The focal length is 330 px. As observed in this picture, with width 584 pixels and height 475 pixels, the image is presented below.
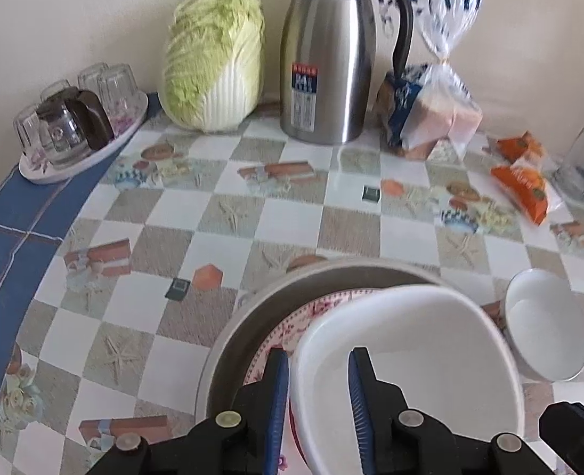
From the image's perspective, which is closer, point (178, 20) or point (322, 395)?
point (322, 395)

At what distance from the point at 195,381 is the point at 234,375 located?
0.073m

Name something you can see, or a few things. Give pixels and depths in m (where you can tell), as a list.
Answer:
- steel thermos jug (333, 51): 0.352 m
- checked tablecloth (210, 227): 0.350 m
- glass mug (575, 182)
- napa cabbage (216, 62): 0.356 m
- white bowl (407, 387)
- grey metal basin (232, 334): 0.208 m

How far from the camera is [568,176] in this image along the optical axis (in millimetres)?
417

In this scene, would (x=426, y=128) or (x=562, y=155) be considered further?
(x=562, y=155)

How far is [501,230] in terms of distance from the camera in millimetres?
355

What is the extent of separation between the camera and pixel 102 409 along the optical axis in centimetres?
22.3

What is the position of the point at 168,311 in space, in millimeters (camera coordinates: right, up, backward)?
(-117, -66, -286)

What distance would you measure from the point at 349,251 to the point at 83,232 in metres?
0.319

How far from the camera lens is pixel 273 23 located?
43.7 centimetres

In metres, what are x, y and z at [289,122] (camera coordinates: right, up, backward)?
(-0.006, 0.165, -0.449)

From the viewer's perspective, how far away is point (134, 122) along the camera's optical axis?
478 millimetres

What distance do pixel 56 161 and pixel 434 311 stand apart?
1.810 feet

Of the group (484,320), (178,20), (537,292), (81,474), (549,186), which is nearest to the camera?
(484,320)

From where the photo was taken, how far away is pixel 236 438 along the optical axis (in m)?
0.070

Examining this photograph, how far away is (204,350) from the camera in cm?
26.4

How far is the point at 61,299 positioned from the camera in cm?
28.9

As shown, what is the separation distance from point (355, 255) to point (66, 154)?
0.460 m
